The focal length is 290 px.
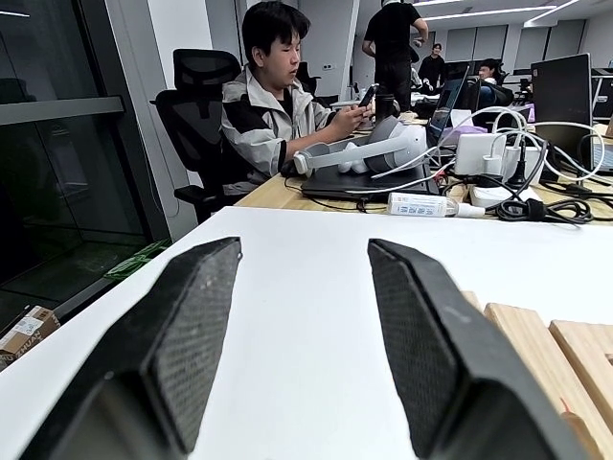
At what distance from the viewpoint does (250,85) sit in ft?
3.153

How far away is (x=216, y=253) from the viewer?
80 mm

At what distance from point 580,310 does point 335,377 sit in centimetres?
22.9

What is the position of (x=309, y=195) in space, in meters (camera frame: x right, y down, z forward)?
(0.009, -0.088, 0.587)

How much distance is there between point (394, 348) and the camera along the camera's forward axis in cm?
7.7

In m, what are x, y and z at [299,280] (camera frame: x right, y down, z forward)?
(-0.007, 0.047, 0.322)

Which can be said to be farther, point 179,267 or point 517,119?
point 517,119

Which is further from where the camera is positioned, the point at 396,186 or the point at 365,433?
the point at 396,186

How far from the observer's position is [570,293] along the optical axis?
27.7 centimetres

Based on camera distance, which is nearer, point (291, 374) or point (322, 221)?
point (291, 374)

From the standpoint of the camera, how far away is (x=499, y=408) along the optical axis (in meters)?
0.048

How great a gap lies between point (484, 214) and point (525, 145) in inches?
6.07

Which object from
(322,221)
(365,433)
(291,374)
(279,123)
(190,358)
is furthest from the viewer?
(279,123)

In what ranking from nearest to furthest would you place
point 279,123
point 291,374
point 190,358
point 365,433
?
1. point 190,358
2. point 365,433
3. point 291,374
4. point 279,123

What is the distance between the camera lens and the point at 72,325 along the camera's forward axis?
27.4cm

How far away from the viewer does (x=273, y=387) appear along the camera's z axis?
0.682ft

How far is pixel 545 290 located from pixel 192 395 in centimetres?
34.0

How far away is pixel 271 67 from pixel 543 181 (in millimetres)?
851

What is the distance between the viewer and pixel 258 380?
21.3 cm

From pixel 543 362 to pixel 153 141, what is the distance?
5.137 feet

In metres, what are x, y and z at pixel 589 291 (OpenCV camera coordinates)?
(0.273, 0.052, 0.278)

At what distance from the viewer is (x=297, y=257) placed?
368 millimetres

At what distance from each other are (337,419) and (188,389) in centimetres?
15.5
